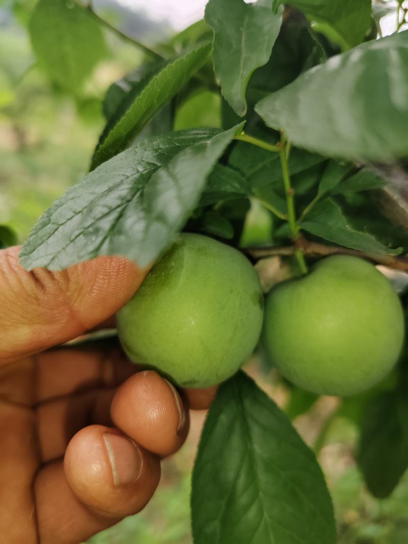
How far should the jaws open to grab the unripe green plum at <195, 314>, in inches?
~1.2 inches.
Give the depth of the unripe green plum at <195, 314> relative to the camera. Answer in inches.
~5.4 inches.
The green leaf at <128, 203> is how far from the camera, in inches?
~4.4 inches.
